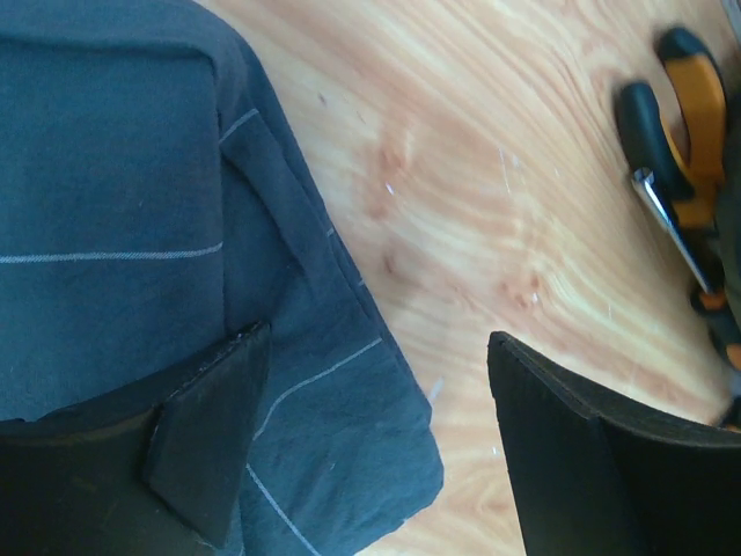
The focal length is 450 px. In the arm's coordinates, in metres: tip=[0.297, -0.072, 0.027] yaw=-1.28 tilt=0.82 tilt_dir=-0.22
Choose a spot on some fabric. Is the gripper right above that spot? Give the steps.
Fabric: at (166, 225)
Going straight down, the gripper lands at: (357, 327)
Gap right in the picture ≈ -0.060 m
Gap up in the picture ≈ 0.037 m
Picture right, in the arm's axes = (cos(yaw), sin(yaw)) = (cos(-1.28), sin(-1.28)) = (0.287, -0.958)
Picture up, in the arm's axes = (-sin(yaw), cos(yaw)) = (0.958, 0.287)
Move = gap right × picture right + gap up × picture up = -0.060 × (0.287, -0.958) + 0.037 × (0.958, 0.287) = (0.018, 0.068) m
Goal = tip + move = (0.297, -0.072) + (0.018, 0.068) = (0.315, -0.004) m
Length of the move = √(0.018² + 0.068²) = 0.070 m
Lined up (within 0.02 m)? 0.070 ≥ 0.02, so no
